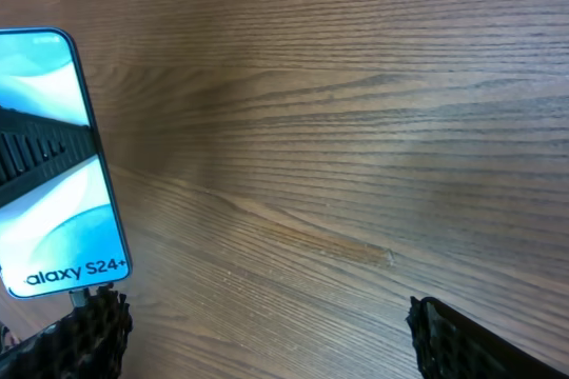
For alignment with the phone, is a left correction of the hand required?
Yep
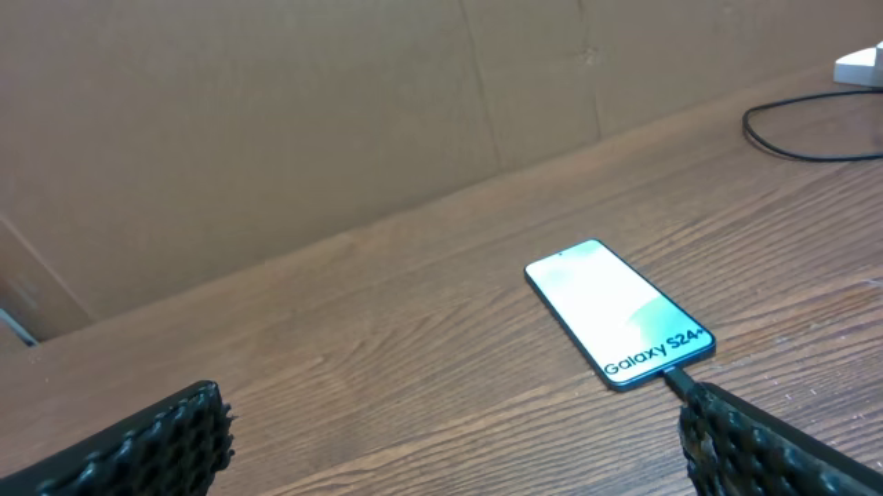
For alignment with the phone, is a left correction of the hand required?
Nope
